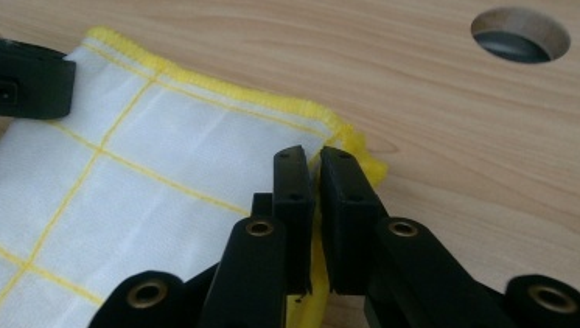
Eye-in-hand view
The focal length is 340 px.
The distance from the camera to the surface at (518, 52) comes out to 20.6 cm.
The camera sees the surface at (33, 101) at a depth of 12.6 cm.
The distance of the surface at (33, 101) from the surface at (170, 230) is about 7.5 cm.
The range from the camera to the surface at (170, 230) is 11.6 cm.
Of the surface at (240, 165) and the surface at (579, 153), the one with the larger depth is the surface at (579, 153).
